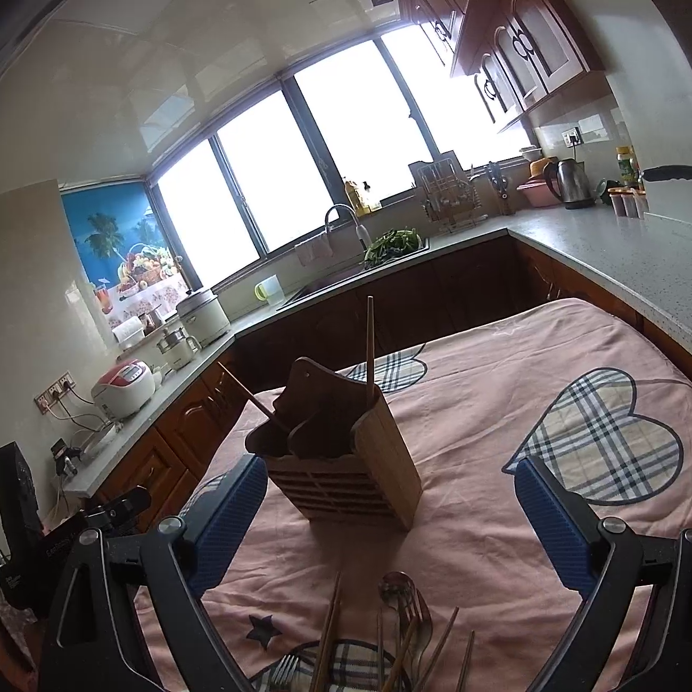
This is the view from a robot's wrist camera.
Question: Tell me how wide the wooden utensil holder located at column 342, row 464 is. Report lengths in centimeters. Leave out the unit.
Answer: 18.6

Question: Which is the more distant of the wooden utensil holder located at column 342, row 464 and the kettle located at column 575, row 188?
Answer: kettle

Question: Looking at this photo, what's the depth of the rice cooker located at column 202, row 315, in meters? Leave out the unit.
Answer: 1.614

